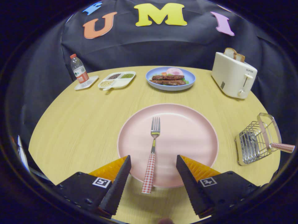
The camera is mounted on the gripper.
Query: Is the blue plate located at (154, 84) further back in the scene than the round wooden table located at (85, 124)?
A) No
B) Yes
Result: B
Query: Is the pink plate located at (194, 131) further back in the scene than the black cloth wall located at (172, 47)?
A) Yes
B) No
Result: B
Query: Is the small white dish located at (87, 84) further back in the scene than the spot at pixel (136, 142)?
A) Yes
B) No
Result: A
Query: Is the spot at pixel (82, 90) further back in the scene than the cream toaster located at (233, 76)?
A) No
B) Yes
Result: B
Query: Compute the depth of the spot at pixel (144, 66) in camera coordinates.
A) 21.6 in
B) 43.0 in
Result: A
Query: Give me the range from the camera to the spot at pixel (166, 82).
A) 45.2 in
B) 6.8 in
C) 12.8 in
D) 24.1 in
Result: C
